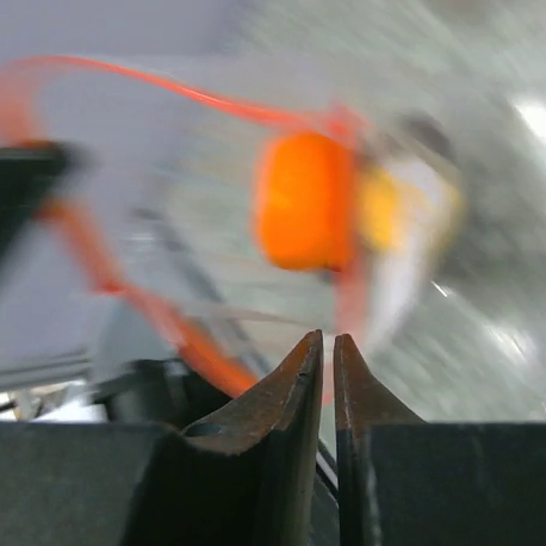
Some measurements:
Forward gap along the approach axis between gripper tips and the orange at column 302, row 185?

13.9cm.

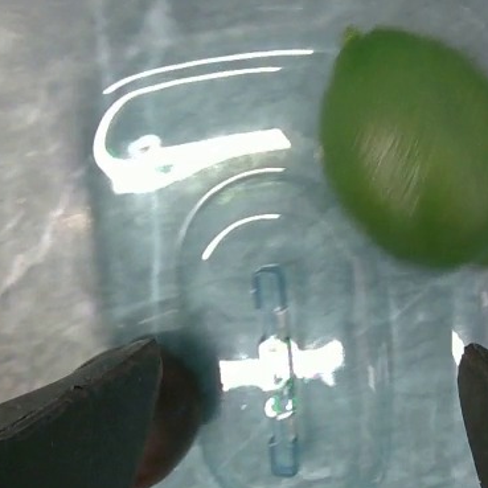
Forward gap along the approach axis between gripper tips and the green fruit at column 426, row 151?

5.3cm.

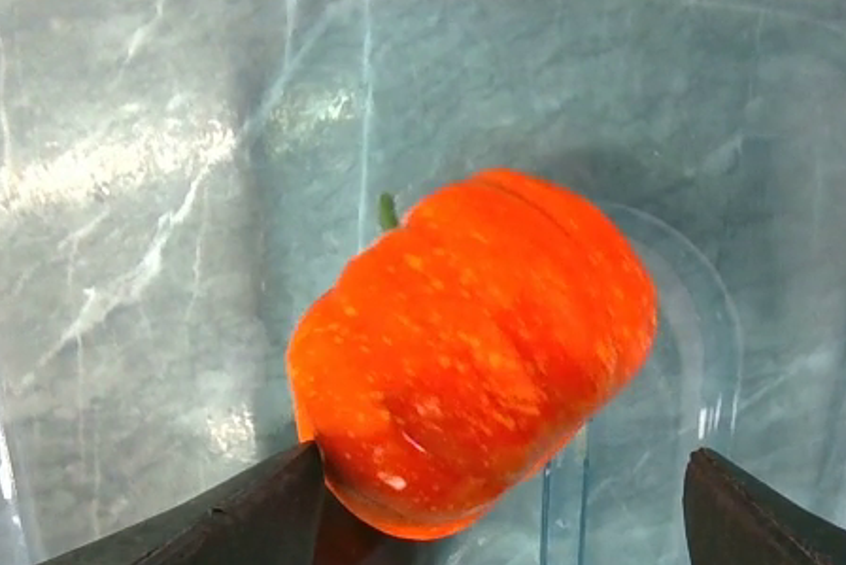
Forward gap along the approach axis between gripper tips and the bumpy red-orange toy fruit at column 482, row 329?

0.6cm.

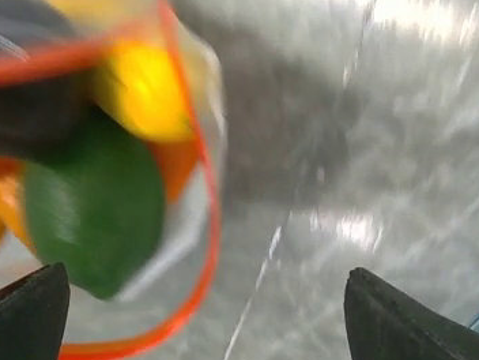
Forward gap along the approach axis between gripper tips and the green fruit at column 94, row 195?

6.4cm.

